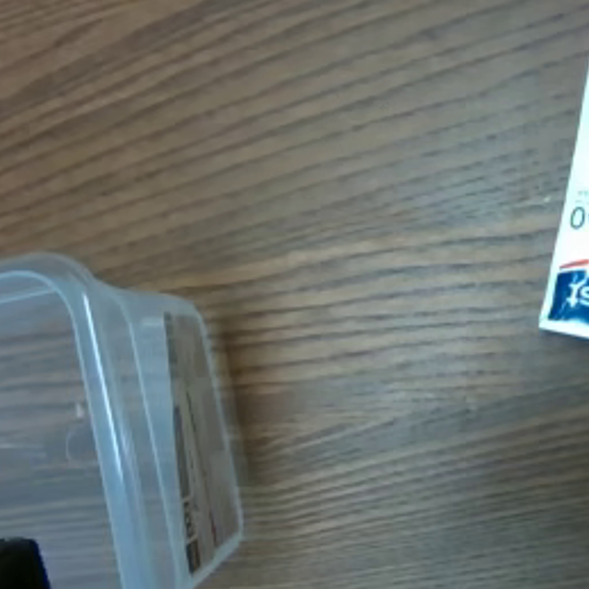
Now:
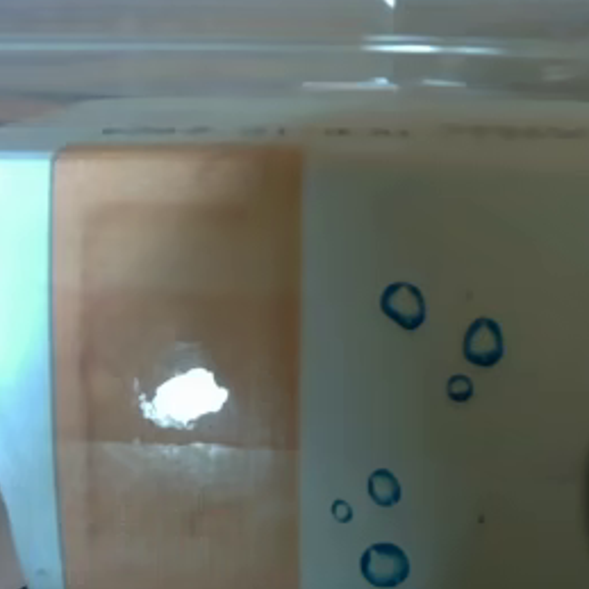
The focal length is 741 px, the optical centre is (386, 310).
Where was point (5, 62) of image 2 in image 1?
out of view
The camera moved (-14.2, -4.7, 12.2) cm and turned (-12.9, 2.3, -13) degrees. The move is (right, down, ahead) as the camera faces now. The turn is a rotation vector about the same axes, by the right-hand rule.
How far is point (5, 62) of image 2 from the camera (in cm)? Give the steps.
Same point in image 1: out of view, so can't triangulate
Depth by eye ≈ 20.3 cm
